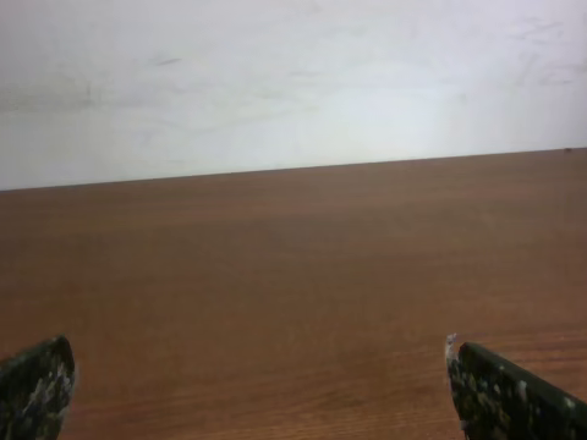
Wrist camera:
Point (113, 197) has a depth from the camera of 55.4 centimetres.
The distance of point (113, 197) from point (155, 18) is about 24.8 centimetres.
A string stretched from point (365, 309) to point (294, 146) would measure 33.6 centimetres.
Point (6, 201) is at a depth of 54.7 centimetres.
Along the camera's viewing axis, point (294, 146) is 62.5 centimetres out.
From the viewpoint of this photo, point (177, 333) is 33.1 centimetres away.
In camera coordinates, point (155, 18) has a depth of 50.7 centimetres.
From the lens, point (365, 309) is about 36.0 centimetres away.
